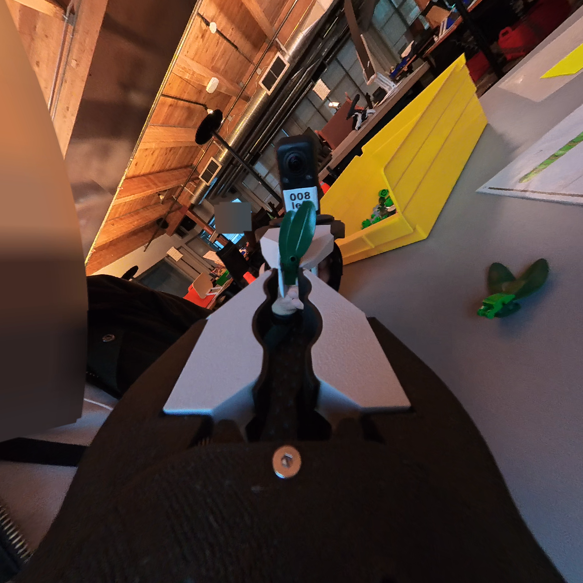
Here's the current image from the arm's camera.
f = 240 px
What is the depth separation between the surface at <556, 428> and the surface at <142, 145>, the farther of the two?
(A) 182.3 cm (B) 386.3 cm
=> B
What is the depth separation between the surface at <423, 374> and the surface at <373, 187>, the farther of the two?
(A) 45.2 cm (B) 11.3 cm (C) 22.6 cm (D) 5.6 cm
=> A
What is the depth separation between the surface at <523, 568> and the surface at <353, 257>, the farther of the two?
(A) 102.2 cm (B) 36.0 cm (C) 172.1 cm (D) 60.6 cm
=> B
